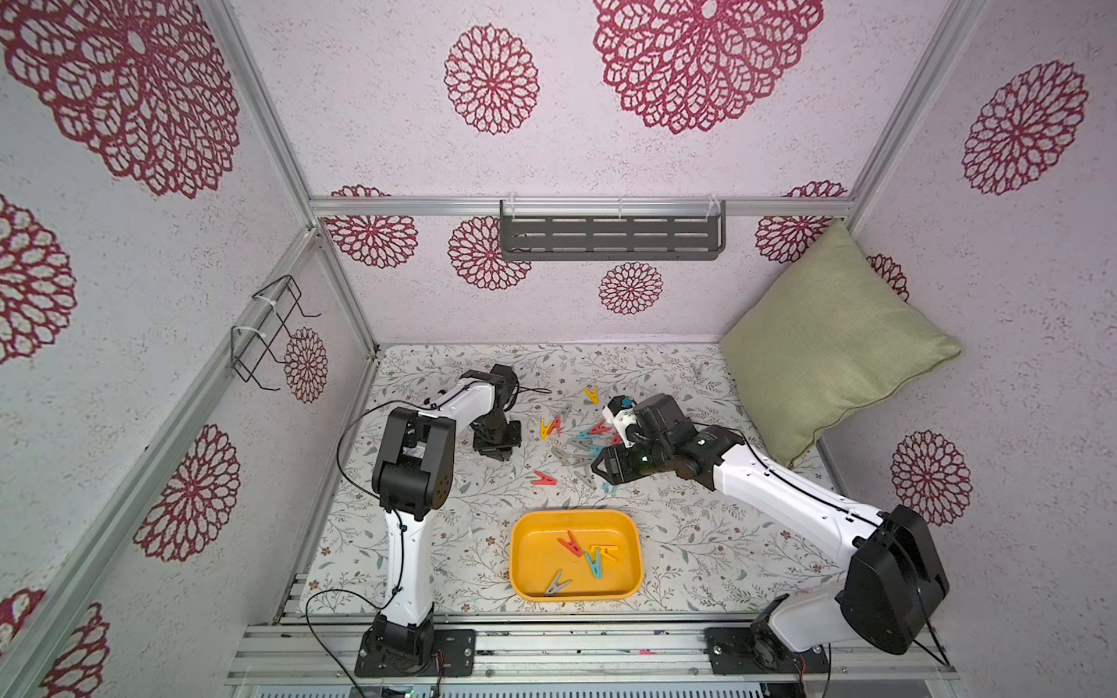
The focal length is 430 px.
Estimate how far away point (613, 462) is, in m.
0.744
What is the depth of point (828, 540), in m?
0.469
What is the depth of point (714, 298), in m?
1.171
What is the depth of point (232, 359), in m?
0.700
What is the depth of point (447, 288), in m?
1.139
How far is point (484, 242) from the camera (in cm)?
103.6
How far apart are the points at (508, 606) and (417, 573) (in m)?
0.258
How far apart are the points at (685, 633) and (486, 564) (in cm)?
39.1
